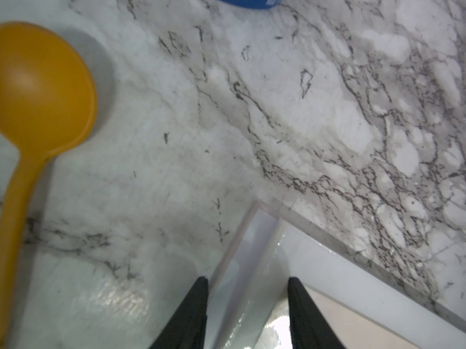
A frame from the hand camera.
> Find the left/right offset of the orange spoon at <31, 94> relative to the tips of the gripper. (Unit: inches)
Left by 3.1 inches
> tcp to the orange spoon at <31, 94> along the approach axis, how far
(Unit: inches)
Roughly 0.6 inches
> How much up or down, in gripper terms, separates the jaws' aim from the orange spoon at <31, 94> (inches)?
Up by 3.1 inches
